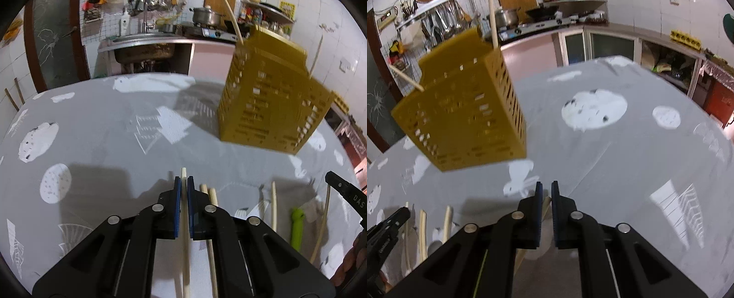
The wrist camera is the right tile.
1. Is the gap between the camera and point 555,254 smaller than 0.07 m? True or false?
False.
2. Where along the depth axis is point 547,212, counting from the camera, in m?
0.144
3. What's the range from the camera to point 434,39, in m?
0.622
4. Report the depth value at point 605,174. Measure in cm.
16.0
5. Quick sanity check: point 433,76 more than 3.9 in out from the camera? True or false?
True.
